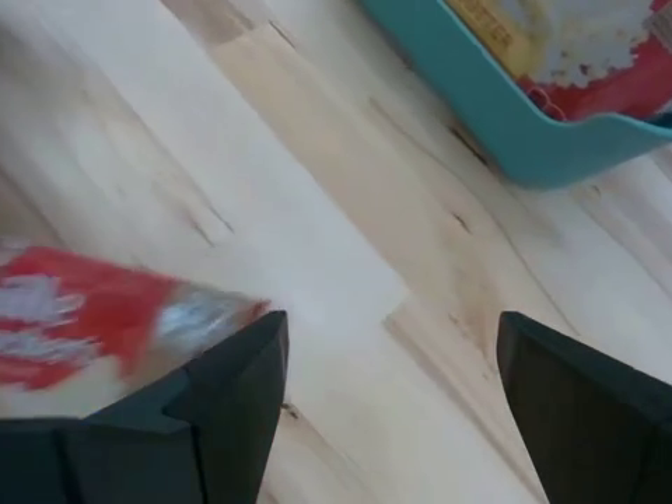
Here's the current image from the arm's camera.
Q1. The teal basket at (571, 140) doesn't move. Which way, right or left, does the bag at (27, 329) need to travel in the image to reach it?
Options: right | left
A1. right

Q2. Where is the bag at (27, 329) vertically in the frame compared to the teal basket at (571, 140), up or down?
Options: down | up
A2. down

